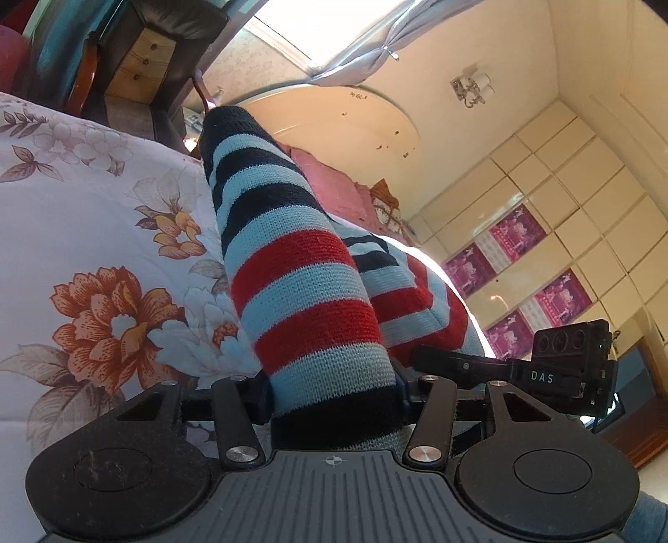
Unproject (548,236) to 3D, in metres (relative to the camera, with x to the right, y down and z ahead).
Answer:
(1.930, -0.493, 2.317)

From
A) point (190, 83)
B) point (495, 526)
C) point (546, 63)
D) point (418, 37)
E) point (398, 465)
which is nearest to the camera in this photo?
point (495, 526)

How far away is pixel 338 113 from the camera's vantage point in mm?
1607

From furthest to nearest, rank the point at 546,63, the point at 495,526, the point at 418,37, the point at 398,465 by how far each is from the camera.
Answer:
the point at 546,63, the point at 418,37, the point at 398,465, the point at 495,526

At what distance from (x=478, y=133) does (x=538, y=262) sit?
4.115 feet

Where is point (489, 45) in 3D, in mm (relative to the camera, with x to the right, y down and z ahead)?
(1047, -1658, 1434)

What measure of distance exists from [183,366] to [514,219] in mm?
2999

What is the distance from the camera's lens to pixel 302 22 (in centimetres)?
108.3

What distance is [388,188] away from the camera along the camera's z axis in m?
2.44

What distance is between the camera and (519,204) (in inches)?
97.46

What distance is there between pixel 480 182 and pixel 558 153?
0.91 meters

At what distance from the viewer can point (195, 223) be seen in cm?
27.5

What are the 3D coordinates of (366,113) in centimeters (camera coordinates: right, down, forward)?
(19.4, -107.2, 167.7)

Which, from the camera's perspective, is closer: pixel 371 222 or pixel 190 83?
pixel 190 83

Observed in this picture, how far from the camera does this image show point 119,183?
21.7cm

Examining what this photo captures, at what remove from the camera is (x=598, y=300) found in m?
2.02

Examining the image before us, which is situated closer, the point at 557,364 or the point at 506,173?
the point at 557,364

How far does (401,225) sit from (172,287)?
2404 mm

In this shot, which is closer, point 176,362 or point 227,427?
point 227,427

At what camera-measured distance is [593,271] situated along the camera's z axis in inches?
80.68

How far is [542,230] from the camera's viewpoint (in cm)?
235.0

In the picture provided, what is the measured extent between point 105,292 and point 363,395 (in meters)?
0.18

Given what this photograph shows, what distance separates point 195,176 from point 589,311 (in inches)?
117.05
